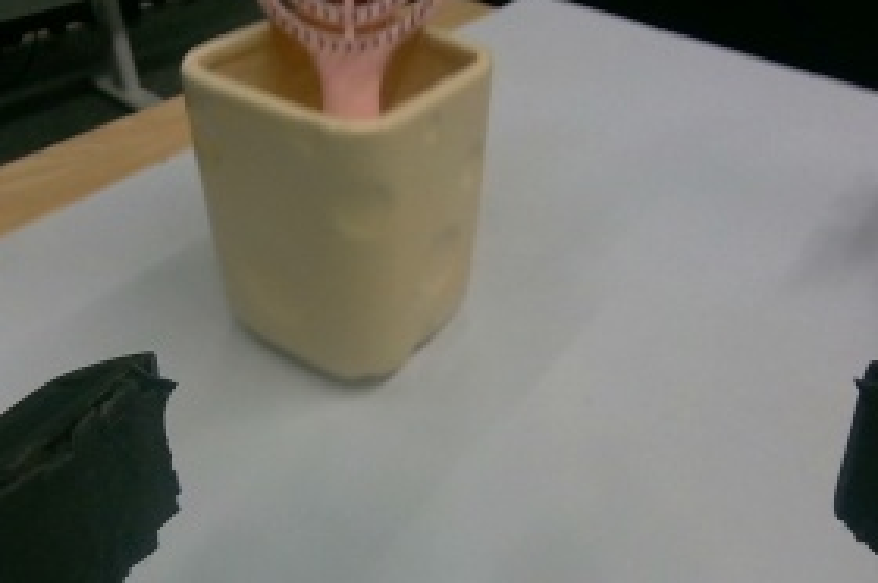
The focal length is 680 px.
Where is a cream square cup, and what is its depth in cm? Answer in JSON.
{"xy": [343, 202], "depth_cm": 20.4}
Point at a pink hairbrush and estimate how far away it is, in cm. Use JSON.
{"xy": [346, 29], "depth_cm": 23.1}
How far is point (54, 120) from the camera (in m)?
1.681
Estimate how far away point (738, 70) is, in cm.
51.4
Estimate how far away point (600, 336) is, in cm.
30.0
